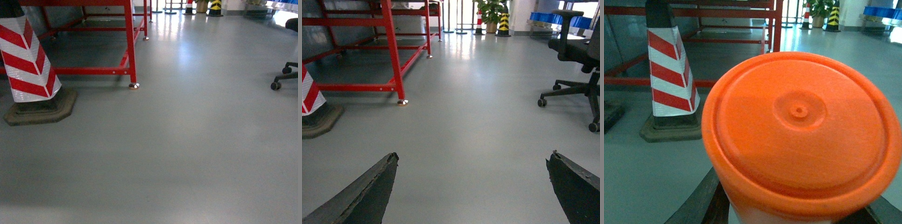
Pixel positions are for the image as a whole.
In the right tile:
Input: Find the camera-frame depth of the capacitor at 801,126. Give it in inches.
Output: about 2.4 inches
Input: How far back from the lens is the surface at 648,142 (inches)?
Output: about 39.6 inches
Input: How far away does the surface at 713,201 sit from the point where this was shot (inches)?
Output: about 2.7 inches
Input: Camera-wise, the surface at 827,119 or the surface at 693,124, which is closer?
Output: the surface at 827,119
